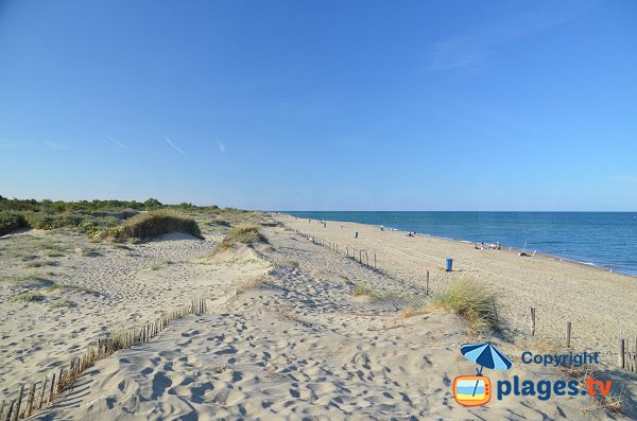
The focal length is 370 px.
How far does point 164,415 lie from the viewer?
4.30 m

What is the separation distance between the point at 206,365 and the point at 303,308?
514 cm

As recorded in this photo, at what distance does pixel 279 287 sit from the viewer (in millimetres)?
12922

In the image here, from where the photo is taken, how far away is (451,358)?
6316mm

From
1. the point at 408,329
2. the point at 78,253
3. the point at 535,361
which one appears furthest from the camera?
the point at 78,253

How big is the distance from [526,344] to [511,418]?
103 inches

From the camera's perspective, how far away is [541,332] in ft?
39.7

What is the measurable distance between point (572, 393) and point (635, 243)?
179 feet

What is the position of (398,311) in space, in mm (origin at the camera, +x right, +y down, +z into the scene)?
(2395, 3014, 11188)

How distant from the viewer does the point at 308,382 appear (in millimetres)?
5555

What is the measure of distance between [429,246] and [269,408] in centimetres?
3819

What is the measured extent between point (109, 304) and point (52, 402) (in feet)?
23.8

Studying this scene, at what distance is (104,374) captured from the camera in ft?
16.6

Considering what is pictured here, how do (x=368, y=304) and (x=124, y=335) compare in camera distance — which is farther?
(x=368, y=304)

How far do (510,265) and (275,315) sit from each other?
82.5ft

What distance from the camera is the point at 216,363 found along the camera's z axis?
5.99 m

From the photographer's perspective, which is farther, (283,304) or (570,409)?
(283,304)

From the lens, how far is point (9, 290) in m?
11.9

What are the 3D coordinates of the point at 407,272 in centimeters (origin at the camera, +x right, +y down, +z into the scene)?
(553, 384, 2336)

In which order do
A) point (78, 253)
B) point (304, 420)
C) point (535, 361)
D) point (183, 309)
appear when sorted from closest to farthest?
point (304, 420) < point (535, 361) < point (183, 309) < point (78, 253)

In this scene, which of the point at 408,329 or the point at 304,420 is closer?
the point at 304,420

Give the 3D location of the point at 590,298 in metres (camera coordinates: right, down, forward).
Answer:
(13.31, 4.31, 18.30)

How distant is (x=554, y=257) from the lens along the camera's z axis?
35.8 metres
